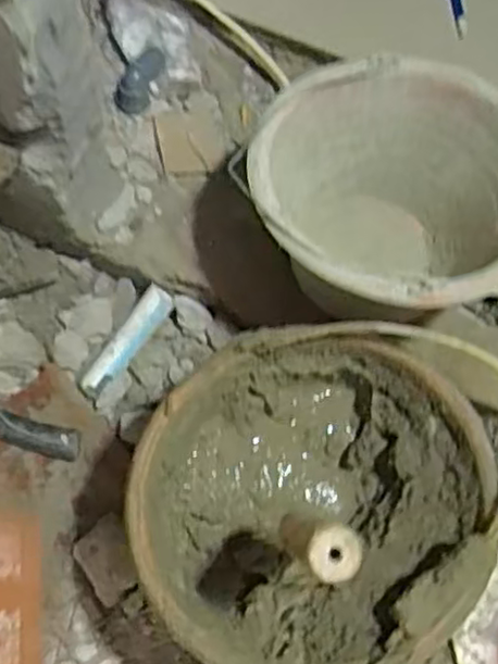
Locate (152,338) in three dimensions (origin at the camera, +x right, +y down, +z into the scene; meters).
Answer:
(-0.105, 0.007, 0.815)

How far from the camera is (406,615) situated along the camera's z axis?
53.5cm

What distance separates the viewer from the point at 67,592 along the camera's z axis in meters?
0.75

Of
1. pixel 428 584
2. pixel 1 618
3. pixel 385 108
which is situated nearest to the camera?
pixel 1 618

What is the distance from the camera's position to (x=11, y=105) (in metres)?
0.58

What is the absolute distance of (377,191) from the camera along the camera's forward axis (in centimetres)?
80.2

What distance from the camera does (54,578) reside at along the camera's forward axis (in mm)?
749

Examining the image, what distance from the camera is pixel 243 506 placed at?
63.7 centimetres

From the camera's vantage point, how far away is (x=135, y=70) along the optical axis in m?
0.78

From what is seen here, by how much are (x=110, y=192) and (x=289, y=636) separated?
47.1 cm

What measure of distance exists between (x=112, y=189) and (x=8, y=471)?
1.020 feet

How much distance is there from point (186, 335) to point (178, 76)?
289mm

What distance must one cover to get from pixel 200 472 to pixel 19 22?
37.4 centimetres

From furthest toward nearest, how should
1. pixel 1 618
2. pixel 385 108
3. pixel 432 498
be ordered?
pixel 385 108
pixel 432 498
pixel 1 618

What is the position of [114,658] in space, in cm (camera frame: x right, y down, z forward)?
(-13.0, 31.6, 73.1)

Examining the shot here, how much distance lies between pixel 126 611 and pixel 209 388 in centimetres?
27.4

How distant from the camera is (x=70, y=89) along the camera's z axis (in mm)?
599

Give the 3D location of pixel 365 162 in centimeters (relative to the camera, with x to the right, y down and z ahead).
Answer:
(12.1, -17.6, 77.9)

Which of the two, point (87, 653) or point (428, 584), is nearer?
point (428, 584)

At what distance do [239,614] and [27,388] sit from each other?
1.150 feet

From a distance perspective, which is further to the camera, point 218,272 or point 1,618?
point 218,272

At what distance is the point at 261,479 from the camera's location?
64.7cm
